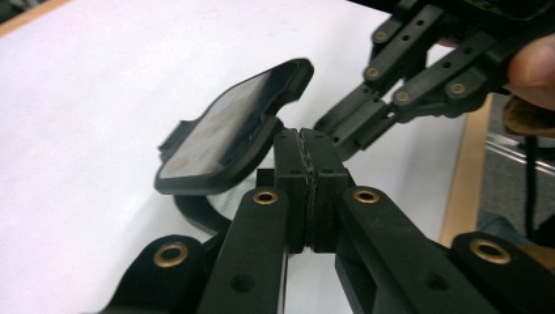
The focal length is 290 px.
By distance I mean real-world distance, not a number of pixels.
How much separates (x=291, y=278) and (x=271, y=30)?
0.294 meters

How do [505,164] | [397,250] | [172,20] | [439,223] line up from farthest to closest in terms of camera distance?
[505,164] → [172,20] → [439,223] → [397,250]

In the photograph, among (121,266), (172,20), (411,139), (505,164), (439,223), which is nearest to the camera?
(121,266)

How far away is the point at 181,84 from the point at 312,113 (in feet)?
0.461

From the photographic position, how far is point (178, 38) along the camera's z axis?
34.0 cm

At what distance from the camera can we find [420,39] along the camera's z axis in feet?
0.460

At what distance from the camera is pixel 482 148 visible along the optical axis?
280mm

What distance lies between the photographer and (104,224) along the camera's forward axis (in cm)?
21.4

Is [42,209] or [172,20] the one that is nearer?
[42,209]

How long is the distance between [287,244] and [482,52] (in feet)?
0.397

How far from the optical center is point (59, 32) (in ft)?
1.095

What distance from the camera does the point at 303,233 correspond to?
0.284 ft

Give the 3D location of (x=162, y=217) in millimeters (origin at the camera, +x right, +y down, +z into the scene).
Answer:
(-89, 47, 219)

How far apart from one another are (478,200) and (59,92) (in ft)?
1.345

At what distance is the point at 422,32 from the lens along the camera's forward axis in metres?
0.137

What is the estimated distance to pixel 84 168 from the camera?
0.238m

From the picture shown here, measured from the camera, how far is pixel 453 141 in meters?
0.278

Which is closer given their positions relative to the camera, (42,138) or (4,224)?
(4,224)

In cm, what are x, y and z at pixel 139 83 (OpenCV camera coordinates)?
(-14.5, -7.8, 29.6)

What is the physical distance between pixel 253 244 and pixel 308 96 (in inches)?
10.09

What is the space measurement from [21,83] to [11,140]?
0.076 meters

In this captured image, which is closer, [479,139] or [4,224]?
[4,224]

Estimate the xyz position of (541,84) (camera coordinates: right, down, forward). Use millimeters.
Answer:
(106, -29, 113)
